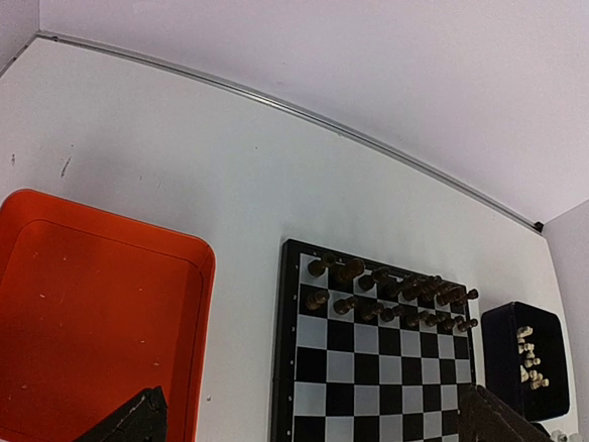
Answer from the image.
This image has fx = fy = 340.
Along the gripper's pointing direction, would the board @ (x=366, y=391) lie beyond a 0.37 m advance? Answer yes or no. no
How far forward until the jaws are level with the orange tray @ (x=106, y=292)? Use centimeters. ~14.7 cm
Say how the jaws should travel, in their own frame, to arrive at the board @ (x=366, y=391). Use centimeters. 5.3 cm to the right, then 18.8 cm down, then 15.9 cm forward
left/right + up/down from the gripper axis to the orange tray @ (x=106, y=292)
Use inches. 7.0 in to the left, then 2.6 in down
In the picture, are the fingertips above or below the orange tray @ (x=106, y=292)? below
